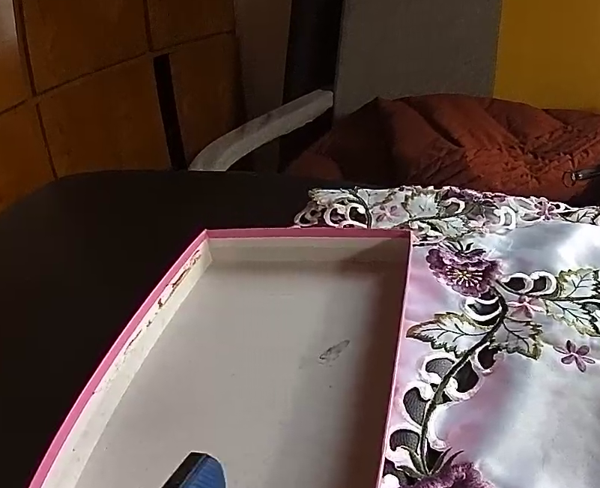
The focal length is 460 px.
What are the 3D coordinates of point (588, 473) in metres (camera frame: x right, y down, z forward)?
(0.145, 0.117, 0.181)

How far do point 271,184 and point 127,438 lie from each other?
37.0 cm

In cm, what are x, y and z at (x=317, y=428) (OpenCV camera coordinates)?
(0.7, 10.1, 24.1)

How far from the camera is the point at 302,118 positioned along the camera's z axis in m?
0.98

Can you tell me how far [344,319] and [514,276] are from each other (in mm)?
145

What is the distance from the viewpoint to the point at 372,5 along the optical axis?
960mm

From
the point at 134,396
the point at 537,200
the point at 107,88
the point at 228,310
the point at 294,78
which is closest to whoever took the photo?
the point at 134,396

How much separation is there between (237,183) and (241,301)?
10.43 inches

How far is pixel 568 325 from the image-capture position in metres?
0.28

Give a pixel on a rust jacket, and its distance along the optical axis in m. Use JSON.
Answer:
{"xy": [532, 142], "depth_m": 0.672}

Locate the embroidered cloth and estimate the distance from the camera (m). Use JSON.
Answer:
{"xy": [538, 471], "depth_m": 0.190}

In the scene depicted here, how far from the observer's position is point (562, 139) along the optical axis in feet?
2.13

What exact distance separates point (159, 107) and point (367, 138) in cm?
68.4

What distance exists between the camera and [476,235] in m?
0.40

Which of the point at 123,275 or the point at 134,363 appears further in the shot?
the point at 123,275

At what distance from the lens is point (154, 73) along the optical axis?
117.7cm

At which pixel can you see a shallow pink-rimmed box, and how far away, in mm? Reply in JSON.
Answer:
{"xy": [82, 405], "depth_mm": 252}

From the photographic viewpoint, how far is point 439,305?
1.048 feet

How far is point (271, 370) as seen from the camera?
288 millimetres

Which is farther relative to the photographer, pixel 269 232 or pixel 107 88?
pixel 107 88
